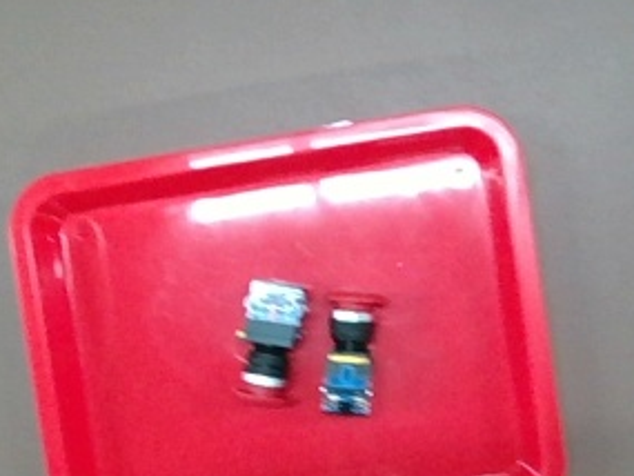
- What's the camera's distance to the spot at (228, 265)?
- Approx. 58.2 centimeters
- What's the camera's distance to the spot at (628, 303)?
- Approx. 55.6 centimeters
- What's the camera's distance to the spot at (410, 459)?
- Approx. 56.6 centimeters
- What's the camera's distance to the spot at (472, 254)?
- Approx. 56.6 centimeters
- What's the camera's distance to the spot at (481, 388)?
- Approx. 56.3 centimeters
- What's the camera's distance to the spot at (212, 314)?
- Approx. 58.2 centimeters
